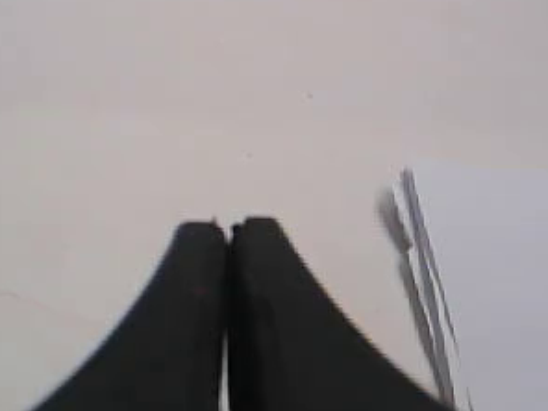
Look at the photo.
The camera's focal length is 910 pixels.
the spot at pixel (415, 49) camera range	58 centimeters
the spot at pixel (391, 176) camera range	47 centimeters
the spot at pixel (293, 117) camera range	50 centimeters
